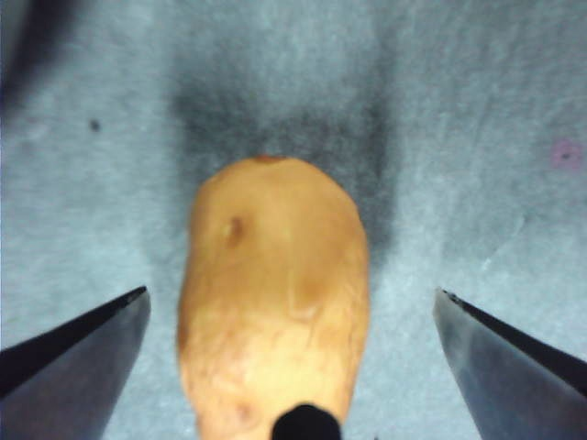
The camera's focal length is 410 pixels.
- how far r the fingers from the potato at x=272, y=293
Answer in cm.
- I estimate 3.5 cm.
